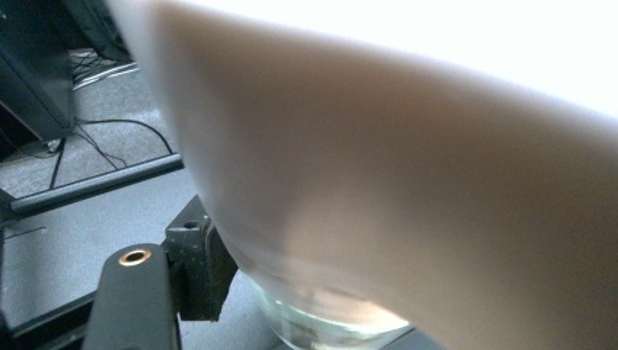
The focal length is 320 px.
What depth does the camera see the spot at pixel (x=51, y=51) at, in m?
Close to 1.667 metres.
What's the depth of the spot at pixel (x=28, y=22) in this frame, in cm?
The spot at pixel (x=28, y=22) sits about 158.5 centimetres away.
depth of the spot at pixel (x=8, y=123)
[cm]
The spot at pixel (x=8, y=123) sits about 136.9 centimetres away.
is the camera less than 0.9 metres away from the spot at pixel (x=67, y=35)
No
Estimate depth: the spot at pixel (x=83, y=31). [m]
About 1.838 metres.
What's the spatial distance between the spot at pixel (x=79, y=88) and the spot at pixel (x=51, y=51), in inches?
Roughly 9.0 inches in a straight line.
